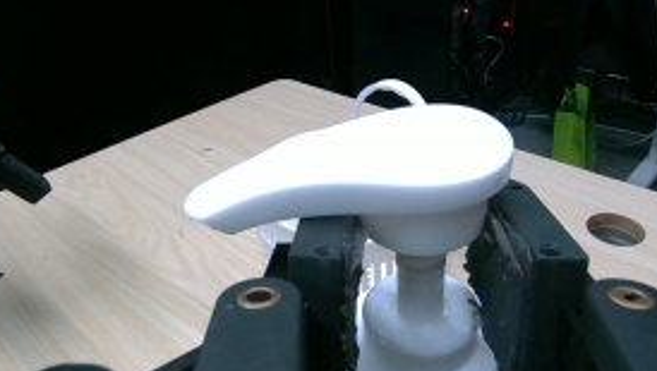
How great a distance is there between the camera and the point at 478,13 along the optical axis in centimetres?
195.5

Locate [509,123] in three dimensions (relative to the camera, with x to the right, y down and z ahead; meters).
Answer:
(0.706, -0.243, 1.976)

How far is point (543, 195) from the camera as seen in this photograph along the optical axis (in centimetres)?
50.3

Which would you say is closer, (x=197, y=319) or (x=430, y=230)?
(x=430, y=230)

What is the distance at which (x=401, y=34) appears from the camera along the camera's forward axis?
172.0cm

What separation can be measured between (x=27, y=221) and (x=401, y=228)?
21.88 inches

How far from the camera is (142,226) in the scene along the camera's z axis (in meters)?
0.522

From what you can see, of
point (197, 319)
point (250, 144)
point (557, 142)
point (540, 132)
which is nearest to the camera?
point (197, 319)

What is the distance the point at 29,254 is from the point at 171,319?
18.1 cm

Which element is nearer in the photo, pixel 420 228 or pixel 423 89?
pixel 420 228

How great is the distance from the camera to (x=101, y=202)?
1.857 feet

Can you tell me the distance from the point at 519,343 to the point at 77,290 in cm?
44.4

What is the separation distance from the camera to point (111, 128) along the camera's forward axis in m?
1.467

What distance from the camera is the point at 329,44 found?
71.66 inches

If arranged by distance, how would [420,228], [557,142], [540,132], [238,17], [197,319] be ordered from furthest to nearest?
[540,132], [238,17], [557,142], [197,319], [420,228]

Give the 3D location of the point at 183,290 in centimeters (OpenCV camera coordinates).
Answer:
(-11.7, 8.6, 43.7)

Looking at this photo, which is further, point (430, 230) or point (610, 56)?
point (610, 56)

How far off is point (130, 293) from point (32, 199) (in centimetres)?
10.3

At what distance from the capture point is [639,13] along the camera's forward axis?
5.796ft

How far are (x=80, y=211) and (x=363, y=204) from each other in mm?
535

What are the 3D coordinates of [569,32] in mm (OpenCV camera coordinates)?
(722, -460, 1501)

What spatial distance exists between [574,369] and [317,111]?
662 millimetres

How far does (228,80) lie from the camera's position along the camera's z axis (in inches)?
67.04
